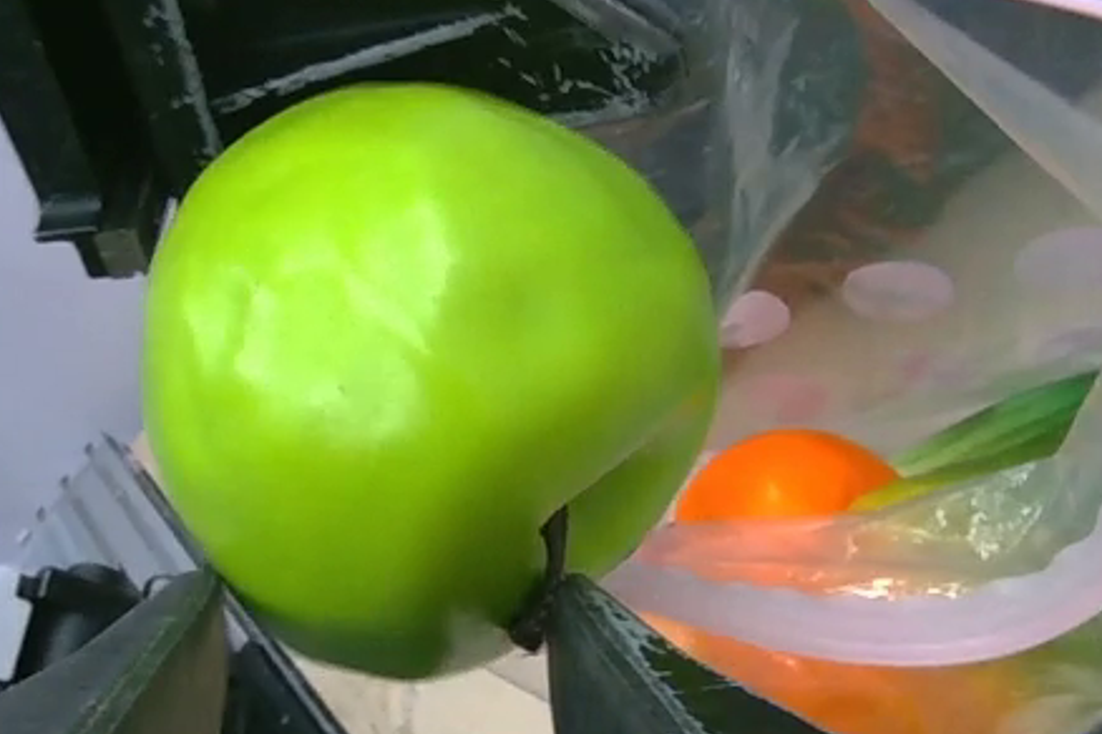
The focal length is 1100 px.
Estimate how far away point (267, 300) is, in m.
0.129
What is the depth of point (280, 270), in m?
0.130
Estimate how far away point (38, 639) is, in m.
0.475
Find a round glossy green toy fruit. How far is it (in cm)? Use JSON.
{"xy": [434, 360], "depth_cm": 11.7}
